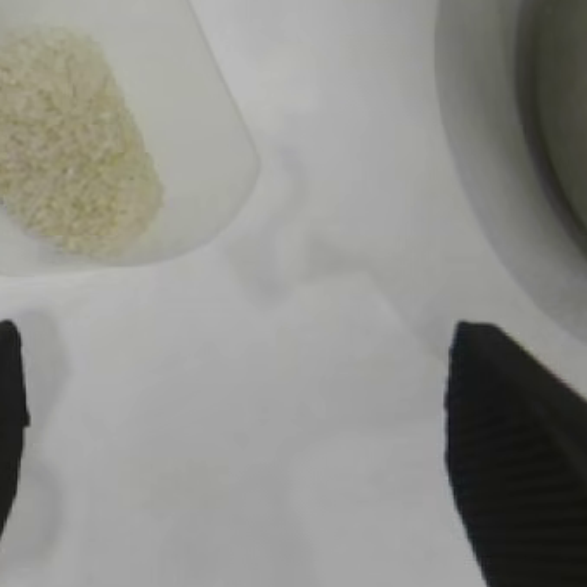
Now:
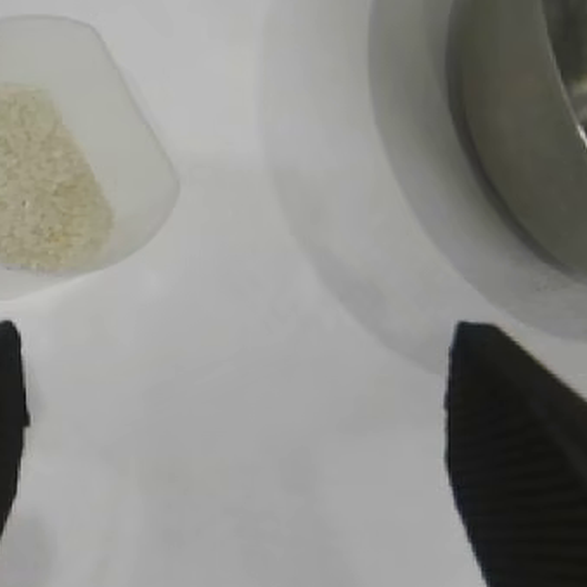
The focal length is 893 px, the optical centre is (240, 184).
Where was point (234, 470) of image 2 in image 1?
[265, 484]
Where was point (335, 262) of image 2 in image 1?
[386, 259]
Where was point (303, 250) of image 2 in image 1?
[354, 243]
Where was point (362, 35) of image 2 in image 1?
[431, 10]
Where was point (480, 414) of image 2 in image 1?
on the gripper
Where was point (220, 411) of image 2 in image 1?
[254, 417]
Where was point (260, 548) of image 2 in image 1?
[288, 572]
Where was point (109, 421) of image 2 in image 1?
[134, 422]
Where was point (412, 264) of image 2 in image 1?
[467, 267]
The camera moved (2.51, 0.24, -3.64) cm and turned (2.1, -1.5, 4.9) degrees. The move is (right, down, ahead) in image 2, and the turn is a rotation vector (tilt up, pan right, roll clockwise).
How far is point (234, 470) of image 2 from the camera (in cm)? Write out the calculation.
Match in image 1: (265, 484)
Lens distortion: small
Corrected for the turn = (265, 484) rotated by (-2.1, 1.5, -4.9) degrees = (316, 517)
Disparity in x = 316 − 234 = 82 px
Pixels from centre = 316 − 240 = 76 px
Depth = (focal length × move right − pixels from centre × move ahead) / disparity = (893 × 2.51 − 76 × (-3.64)) / 82 = (2241.43 − (-276.64)) / 82 = 2518.07 / 82 = 30.7 cm
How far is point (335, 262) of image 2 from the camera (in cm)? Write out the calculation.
Match in image 1: (386, 259)
Lens distortion: small
Corrected for the turn = (386, 259) rotated by (-2.1, 1.5, -4.9) degrees = (418, 279)
Disparity in x = 418 − 335 = 83 px
Pixels from centre = 418 − 240 = 178 px
Depth = (focal length × move right − pixels from centre × move ahead) / disparity = (893 × 2.51 − 178 × (-3.64)) / 83 = (2241.43 − (-647.92)) / 83 = 2889.35 / 83 = 34.8 cm
